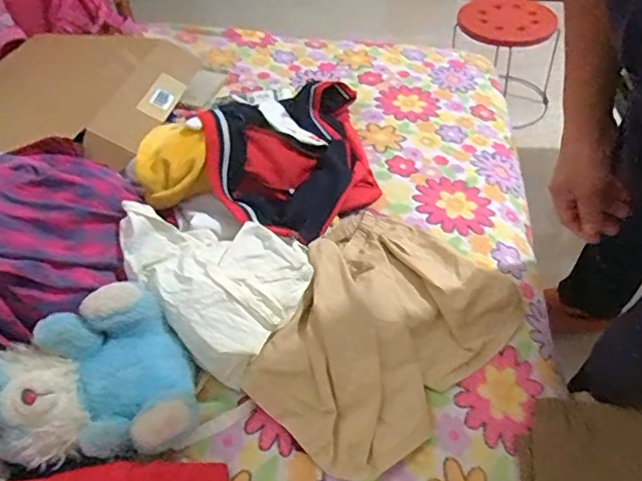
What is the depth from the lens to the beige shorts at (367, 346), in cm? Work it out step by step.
Edges: (492, 269), (323, 471)
True size across the line of sight ≈ 35.3 cm
Size in the image = √((492 - 323)² + (471 - 269)²) = 263 px
Focal length ≈ 560 px
Depth = focal length · true size / size in the image = 560 · 35.3 / 263 = 75.2 cm
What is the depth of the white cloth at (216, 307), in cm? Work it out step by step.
Edges: (123, 202), (289, 318)
True size across the line of sight ≈ 26.0 cm
Size in the image = √((289 - 123)² + (318 - 202)²) = 203 px
Depth = focal length · true size / size in the image = 560 · 26.0 / 203 = 71.7 cm
